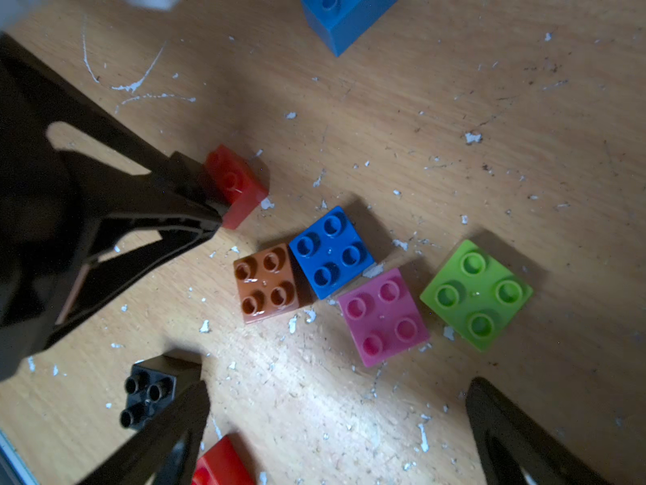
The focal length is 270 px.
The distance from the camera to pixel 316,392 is 144 millimetres.
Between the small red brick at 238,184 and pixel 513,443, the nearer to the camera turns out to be pixel 513,443.
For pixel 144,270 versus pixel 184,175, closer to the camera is pixel 144,270.
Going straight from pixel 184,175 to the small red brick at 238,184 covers 25 millimetres.
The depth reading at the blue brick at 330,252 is 129 millimetres.
